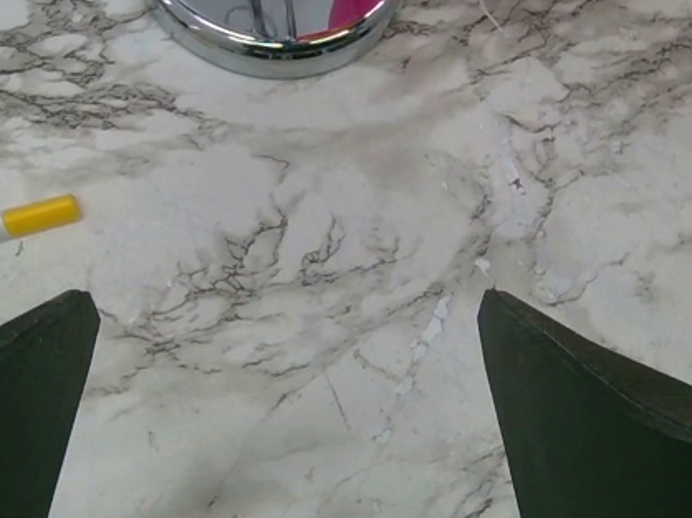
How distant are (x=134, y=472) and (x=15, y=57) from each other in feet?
0.656

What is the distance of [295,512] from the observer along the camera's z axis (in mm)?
291

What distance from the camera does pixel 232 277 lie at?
0.301 metres

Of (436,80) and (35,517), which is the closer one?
(35,517)

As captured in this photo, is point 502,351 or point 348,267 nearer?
point 502,351

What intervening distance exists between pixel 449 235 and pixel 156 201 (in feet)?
0.468

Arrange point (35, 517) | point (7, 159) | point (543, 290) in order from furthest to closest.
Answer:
point (543, 290), point (7, 159), point (35, 517)

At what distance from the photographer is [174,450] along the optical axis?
11.22 inches

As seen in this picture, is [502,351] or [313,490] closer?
[502,351]

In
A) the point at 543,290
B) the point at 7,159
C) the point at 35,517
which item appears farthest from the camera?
the point at 543,290

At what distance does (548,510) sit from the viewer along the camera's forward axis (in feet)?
0.366

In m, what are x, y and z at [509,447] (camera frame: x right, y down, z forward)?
(0.032, 0.038, 0.133)

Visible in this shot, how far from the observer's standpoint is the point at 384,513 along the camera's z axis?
0.298 m

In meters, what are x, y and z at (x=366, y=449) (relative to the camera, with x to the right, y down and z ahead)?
(0.009, 0.086, 0.301)

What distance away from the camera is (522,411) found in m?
0.125

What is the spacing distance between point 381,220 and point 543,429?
211mm

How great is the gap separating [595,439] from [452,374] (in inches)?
8.78

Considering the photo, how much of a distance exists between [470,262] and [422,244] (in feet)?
0.084

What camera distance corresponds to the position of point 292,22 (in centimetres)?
30.5

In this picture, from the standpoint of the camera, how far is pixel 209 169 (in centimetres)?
30.6

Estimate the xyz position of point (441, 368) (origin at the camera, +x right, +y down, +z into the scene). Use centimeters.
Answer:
(4.5, 5.1, 31.3)

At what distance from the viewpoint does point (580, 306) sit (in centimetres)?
33.1

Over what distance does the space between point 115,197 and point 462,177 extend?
0.558 feet
